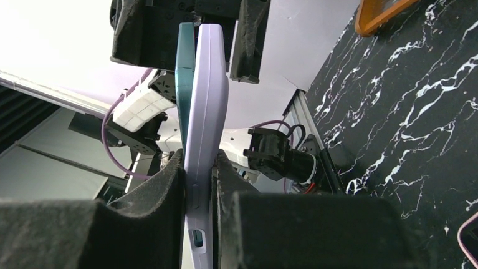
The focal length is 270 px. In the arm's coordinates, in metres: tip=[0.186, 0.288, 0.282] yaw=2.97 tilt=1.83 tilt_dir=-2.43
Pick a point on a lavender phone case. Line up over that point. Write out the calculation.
Lavender phone case: at (211, 94)
Going straight down, the gripper lands: right of the image
Error right in the image ≈ 0.034 m (measured parallel to the ground, though from here the point appears left of the landing spot)
Error up in the image ≈ -0.043 m
Image right, in the arm's axes = (cos(yaw), sin(yaw)) = (cos(2.97), sin(2.97)) = (-0.985, 0.171)
Image up, in the arm's axes = (-sin(yaw), cos(yaw)) = (-0.171, -0.985)
Move = error right × image right + error up × image up = 0.034 × (-0.985, 0.171) + (-0.043) × (-0.171, -0.985) = (-0.026, 0.048) m
New position = tip + move = (0.186, 0.288) + (-0.026, 0.048) = (0.160, 0.336) m
Length of the move = √((-0.026)² + 0.048²) = 0.055 m
Lined up already (within 0.02 m)? 0.055 ≥ 0.02, so no
